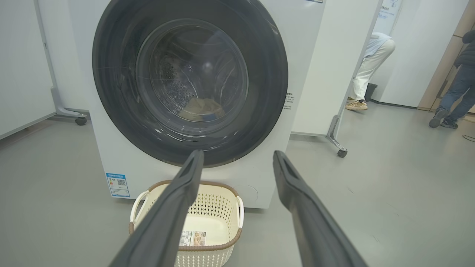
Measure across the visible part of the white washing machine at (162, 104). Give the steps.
Real size ≈ 55.5 cm
Edge pixels: (89, 104), (297, 104)
Size in pixels = 297 − 89 = 208 px
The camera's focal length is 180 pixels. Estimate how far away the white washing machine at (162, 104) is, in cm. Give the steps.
Distance from the camera = focal length × real size / size in pixels = 180 × 55.5 / 208 = 48.0 cm
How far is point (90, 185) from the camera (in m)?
0.684
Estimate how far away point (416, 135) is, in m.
1.745
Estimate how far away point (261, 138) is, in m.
0.490
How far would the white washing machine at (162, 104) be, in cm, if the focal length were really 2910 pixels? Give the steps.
Distance from the camera = focal length × real size / size in pixels = 2910 × 55.5 / 208 = 776.5 cm
